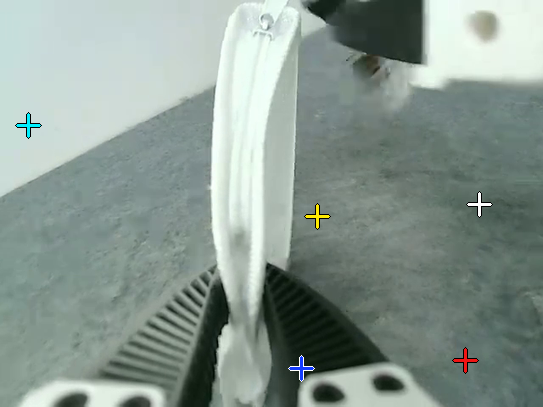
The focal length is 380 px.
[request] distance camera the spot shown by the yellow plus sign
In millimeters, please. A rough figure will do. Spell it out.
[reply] Three hundred five millimetres.
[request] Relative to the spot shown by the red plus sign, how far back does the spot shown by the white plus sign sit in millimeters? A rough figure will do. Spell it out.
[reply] Fifty-four millimetres.
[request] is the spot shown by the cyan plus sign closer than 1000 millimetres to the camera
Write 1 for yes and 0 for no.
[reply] 1
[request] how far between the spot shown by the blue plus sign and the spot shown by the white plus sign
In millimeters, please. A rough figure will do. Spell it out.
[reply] Two hundred fifty-six millimetres.
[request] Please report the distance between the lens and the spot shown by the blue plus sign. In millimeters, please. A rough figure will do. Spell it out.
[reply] Eighty-one millimetres.
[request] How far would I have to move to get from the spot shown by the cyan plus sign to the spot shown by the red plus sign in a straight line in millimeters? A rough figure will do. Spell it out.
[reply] Four hundred fifty-three millimetres.
